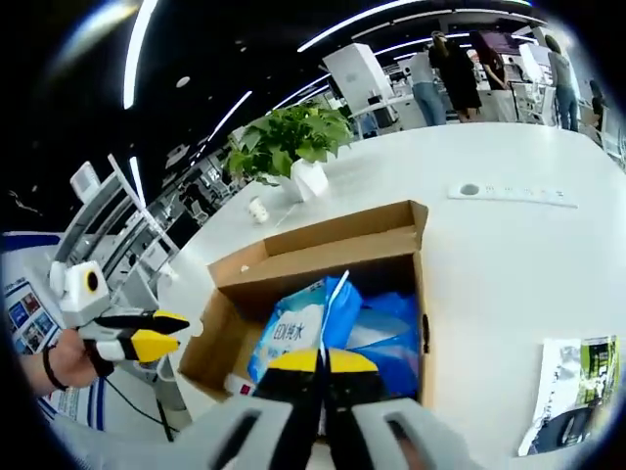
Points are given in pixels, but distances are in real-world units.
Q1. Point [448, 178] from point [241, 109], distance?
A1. Roughly 612.6 cm.

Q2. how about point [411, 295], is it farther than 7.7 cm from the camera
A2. Yes.

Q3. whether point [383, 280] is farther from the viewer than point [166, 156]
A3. No.

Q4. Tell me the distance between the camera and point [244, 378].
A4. Roughly 22.2 cm.

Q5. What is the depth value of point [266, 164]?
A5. Roughly 52.6 cm.

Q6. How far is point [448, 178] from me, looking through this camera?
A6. Roughly 37.3 cm.

